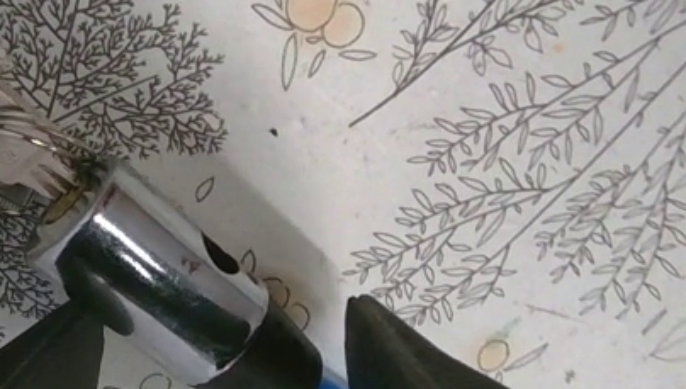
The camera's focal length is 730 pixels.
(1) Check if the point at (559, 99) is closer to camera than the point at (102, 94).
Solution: No
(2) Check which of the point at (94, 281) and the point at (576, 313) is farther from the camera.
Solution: The point at (576, 313)
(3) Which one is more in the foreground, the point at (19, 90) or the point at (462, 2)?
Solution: The point at (19, 90)
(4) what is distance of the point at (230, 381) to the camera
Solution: 136 millimetres
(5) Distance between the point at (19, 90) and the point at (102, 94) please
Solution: 15 millimetres
